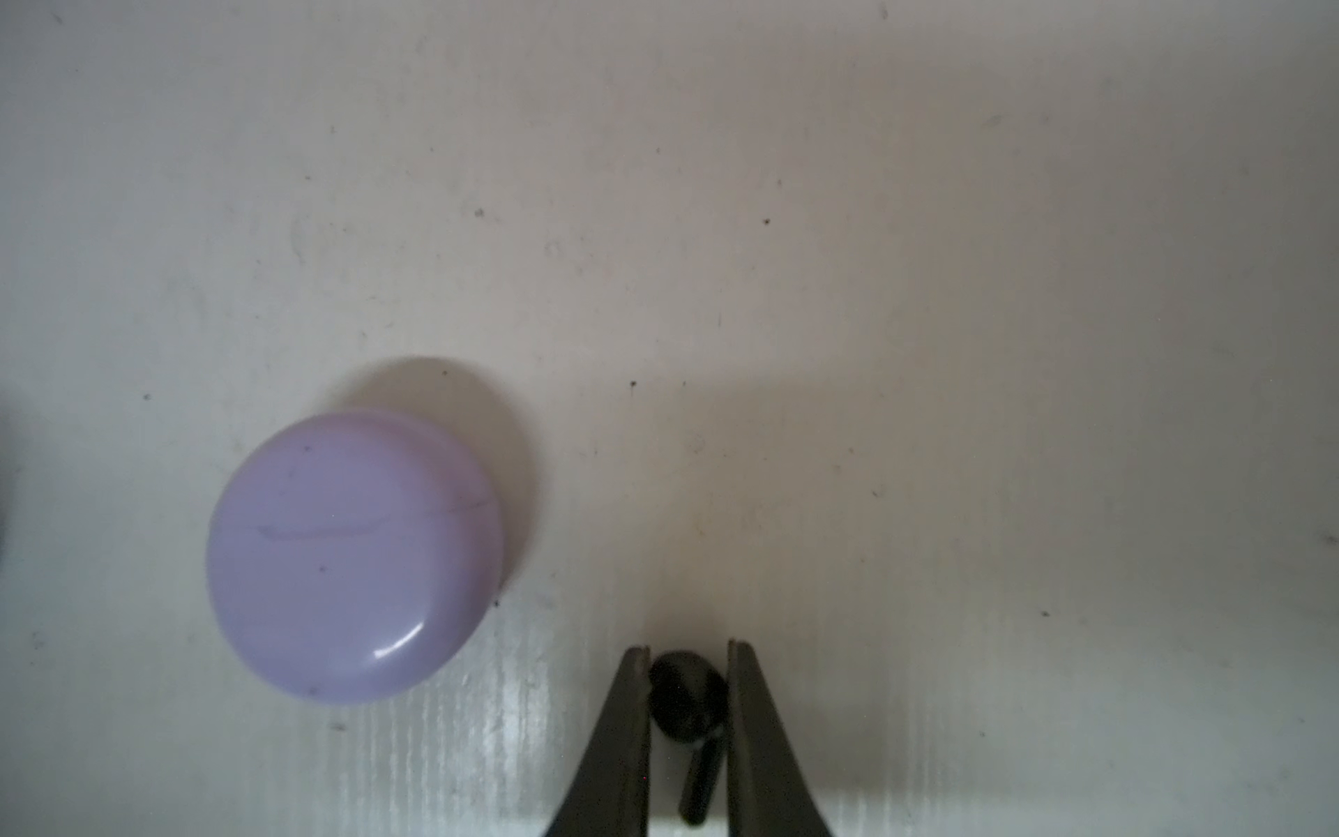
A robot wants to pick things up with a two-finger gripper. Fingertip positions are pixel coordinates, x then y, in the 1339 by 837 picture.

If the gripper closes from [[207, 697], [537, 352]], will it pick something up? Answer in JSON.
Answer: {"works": true}

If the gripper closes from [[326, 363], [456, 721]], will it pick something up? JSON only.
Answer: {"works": true}

